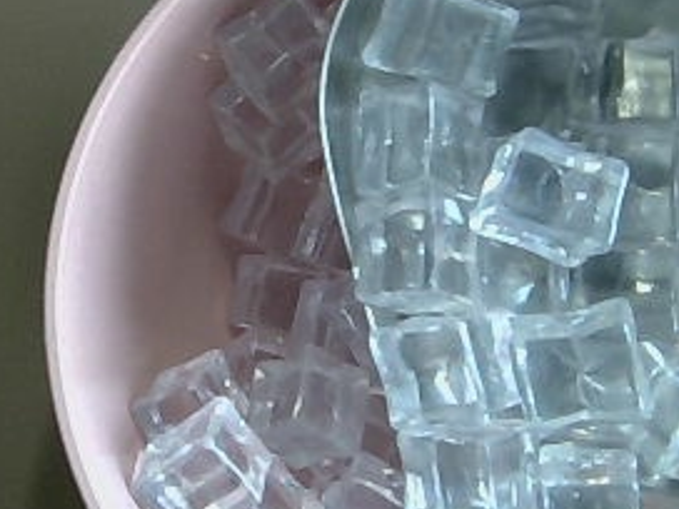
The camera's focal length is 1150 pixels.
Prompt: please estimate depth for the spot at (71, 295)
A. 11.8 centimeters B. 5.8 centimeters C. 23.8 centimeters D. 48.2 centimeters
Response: C. 23.8 centimeters

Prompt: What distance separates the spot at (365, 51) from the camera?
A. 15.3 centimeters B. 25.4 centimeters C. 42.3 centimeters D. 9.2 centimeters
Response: B. 25.4 centimeters

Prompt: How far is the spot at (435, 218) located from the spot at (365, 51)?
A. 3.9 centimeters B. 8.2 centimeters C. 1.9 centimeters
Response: A. 3.9 centimeters

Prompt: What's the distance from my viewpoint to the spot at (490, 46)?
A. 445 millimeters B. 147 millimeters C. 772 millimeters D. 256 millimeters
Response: D. 256 millimeters

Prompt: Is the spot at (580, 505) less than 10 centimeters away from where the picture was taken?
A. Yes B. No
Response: B. No

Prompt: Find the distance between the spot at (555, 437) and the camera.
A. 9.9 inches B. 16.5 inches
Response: A. 9.9 inches

